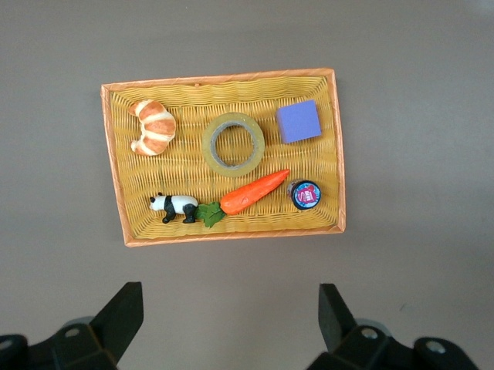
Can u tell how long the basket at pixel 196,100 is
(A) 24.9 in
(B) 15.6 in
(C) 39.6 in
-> (B)
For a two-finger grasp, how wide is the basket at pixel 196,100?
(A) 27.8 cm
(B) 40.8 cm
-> (A)
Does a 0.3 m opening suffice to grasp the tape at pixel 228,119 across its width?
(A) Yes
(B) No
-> (A)
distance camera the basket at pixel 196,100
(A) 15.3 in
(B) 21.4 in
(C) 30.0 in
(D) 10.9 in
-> (B)
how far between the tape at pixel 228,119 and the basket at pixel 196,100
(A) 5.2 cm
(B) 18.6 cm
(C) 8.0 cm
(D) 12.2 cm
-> (C)
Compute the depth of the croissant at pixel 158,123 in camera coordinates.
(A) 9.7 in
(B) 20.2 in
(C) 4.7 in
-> (B)
